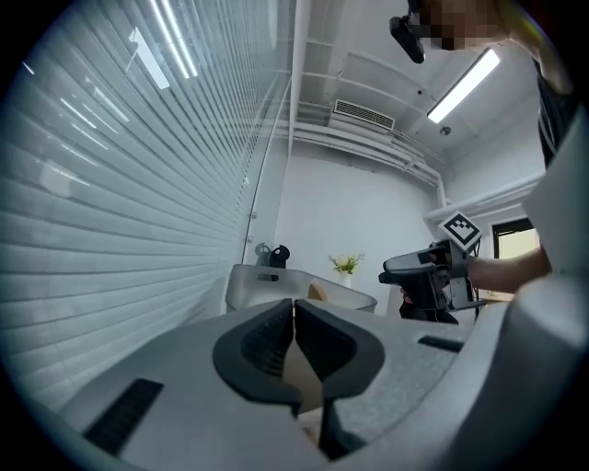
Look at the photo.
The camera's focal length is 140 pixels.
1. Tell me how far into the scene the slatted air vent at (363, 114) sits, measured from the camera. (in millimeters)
Close to 1393 millimeters.
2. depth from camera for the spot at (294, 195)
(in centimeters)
Approximately 205.5 centimeters.
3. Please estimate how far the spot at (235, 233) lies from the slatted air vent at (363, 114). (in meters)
It comes to 2.149 meters.
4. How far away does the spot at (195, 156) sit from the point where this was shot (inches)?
Close to 8.3 inches.
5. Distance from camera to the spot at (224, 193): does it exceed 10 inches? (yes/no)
Yes
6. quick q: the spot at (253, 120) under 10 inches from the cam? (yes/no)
No
